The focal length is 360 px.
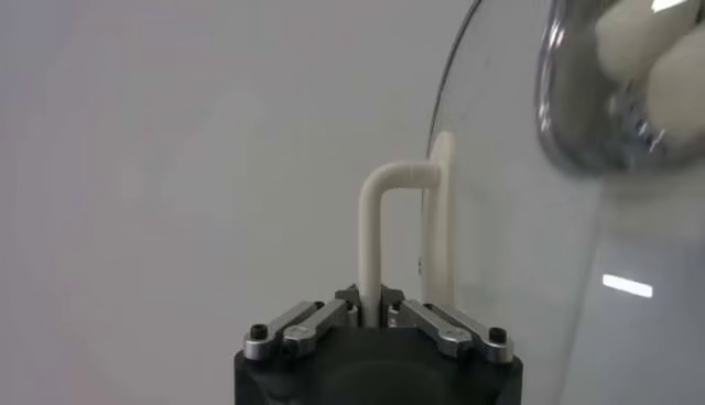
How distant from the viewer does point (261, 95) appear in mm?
576

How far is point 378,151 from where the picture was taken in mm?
566

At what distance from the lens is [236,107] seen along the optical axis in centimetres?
58.0

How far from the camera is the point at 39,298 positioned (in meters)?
0.614

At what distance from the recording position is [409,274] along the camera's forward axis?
57.1 centimetres

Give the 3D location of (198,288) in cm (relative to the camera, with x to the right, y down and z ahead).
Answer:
(-25.1, 13.1, 59.0)

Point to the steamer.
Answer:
(574, 143)

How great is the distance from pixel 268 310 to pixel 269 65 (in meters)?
0.391

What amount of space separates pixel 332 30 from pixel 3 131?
1.912 ft

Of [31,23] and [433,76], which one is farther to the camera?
[31,23]

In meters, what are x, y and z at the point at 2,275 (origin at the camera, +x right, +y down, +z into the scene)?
(-0.599, 0.115, 0.618)

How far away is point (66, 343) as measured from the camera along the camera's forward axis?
0.613m

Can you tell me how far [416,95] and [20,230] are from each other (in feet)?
2.301

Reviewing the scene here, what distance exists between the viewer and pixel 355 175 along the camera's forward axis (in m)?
0.570

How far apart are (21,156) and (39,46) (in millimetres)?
187

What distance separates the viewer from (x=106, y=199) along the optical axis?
0.598 meters
